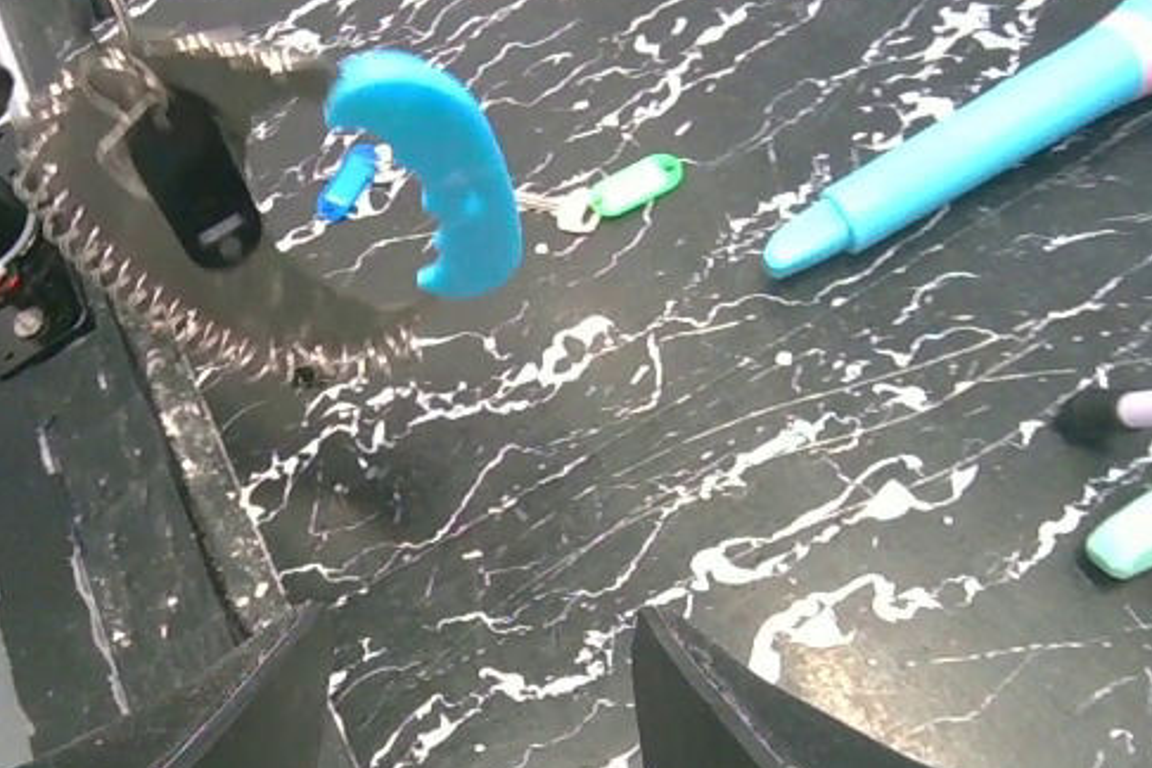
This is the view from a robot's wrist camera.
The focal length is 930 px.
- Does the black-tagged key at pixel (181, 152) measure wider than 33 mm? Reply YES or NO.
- NO.
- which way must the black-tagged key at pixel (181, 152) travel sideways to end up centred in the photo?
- Right.
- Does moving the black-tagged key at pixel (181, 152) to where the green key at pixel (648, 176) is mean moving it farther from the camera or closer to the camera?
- Farther.
